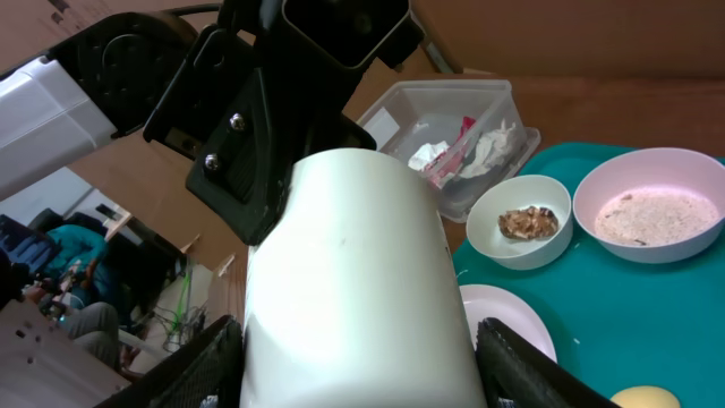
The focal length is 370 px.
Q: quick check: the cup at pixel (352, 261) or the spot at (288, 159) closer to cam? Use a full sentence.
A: Of the two, the cup at pixel (352, 261) and the spot at (288, 159), the one nearest the camera is the cup at pixel (352, 261).
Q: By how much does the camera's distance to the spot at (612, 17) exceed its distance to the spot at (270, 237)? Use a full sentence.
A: The depth offset of the spot at (612, 17) relative to the spot at (270, 237) is 36.5cm.
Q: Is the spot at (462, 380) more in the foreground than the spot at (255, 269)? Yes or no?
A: yes
